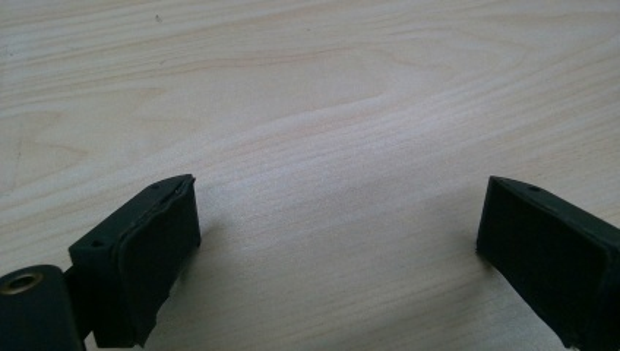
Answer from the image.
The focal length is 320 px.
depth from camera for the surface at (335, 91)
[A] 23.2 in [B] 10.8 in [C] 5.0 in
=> [C]
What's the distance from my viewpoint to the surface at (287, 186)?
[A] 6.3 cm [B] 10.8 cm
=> [B]
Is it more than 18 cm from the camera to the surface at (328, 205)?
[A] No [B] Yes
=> [A]
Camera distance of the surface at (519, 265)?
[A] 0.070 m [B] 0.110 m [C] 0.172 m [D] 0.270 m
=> [A]
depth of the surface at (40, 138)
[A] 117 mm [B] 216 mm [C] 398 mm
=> [A]
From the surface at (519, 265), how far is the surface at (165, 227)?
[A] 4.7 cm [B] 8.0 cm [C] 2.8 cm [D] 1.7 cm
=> [B]
